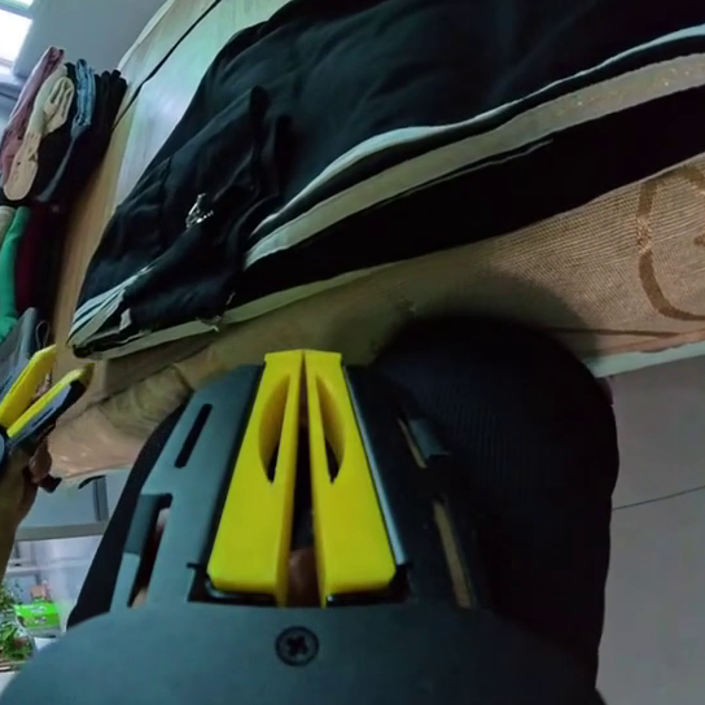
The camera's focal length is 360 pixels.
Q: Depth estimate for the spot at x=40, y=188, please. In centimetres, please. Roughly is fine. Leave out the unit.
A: 87
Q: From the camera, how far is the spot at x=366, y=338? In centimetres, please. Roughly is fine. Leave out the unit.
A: 25
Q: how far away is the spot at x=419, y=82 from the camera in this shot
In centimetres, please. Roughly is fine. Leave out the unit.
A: 17
